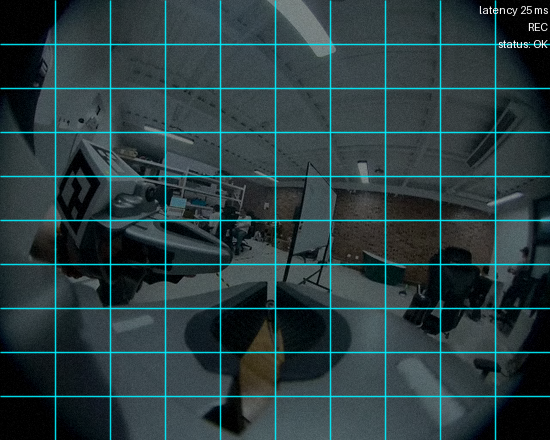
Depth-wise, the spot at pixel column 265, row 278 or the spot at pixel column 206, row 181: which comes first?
spot at pixel column 265, row 278
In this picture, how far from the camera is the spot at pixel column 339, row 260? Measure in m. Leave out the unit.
3.65
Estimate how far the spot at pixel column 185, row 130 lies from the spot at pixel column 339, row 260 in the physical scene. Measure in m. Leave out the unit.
5.78
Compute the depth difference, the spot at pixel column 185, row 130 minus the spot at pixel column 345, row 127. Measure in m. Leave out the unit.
0.74
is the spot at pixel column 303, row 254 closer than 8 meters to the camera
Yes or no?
yes
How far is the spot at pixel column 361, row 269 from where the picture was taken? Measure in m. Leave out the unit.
3.37
